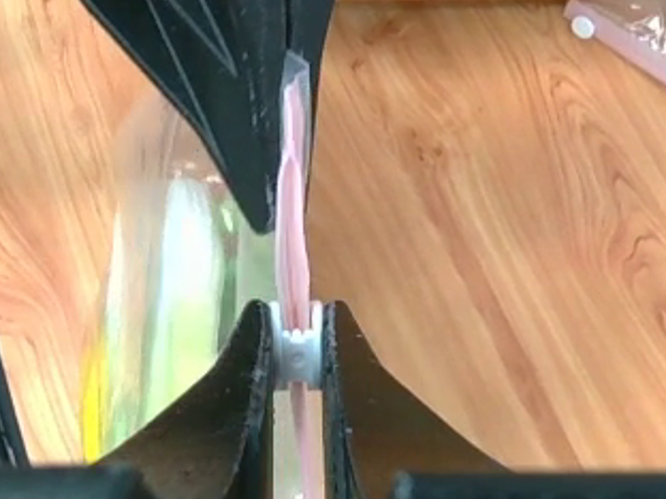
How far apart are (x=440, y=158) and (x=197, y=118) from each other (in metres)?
0.331

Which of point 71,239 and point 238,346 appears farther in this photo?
point 71,239

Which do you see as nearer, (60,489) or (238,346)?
(60,489)

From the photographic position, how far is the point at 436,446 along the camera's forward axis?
0.084 m

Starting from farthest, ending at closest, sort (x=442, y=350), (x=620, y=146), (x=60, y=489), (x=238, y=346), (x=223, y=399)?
(x=620, y=146) > (x=442, y=350) > (x=238, y=346) > (x=223, y=399) > (x=60, y=489)

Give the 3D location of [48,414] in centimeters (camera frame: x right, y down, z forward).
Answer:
(-15.5, 8.9, 44.6)

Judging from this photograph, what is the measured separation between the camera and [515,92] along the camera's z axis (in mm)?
520

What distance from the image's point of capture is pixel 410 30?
20.97 inches

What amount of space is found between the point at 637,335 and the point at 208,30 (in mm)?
370

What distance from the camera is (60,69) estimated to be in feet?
1.691

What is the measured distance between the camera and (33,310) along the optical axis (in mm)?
465

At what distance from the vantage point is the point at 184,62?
187 mm

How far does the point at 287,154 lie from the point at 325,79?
1.176ft

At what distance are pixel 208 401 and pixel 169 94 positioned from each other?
10.9cm

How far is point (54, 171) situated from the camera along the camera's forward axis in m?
0.493

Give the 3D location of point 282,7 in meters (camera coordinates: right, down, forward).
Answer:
(-0.010, -0.048, 0.161)

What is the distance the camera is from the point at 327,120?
510mm

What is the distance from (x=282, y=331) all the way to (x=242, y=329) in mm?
12

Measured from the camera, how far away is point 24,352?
1.499ft

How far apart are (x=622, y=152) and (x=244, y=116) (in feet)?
1.271

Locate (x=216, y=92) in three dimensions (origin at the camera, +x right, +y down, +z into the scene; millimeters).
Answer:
(-26, -35, 181)

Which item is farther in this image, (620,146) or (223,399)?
(620,146)

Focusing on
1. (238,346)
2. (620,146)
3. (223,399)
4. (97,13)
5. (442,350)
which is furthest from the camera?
(620,146)
